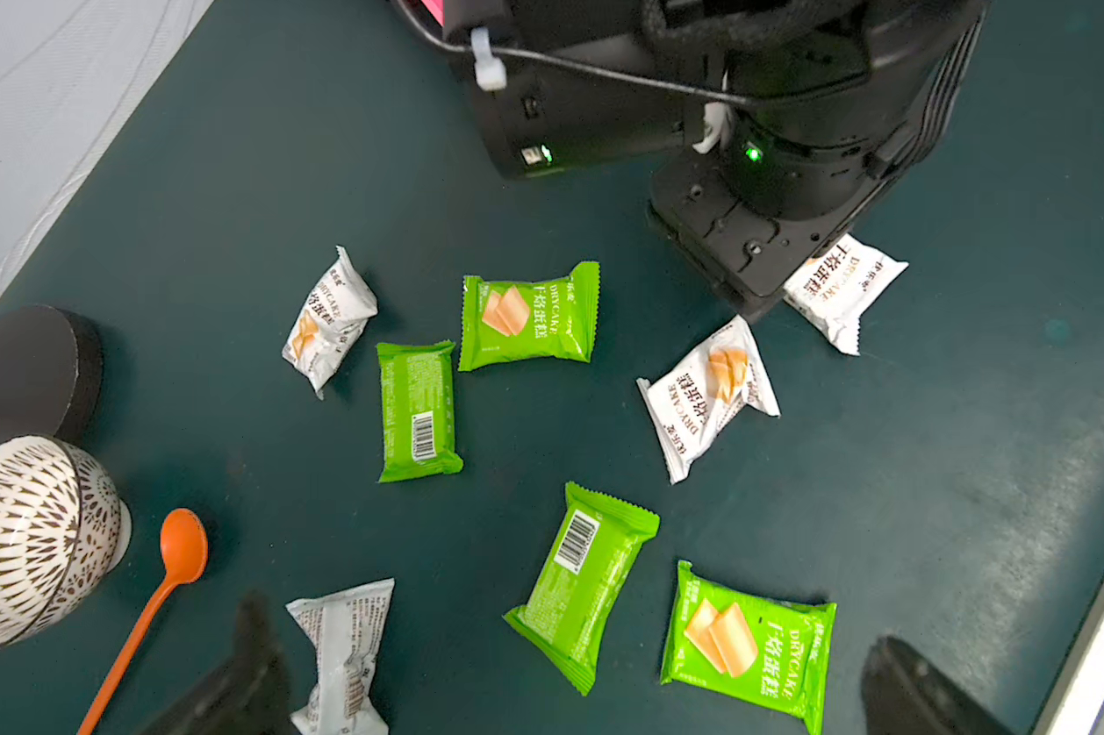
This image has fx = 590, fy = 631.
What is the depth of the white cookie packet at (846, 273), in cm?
28.9
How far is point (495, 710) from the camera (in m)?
0.30
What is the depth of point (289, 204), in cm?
43.1
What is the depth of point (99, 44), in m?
0.47
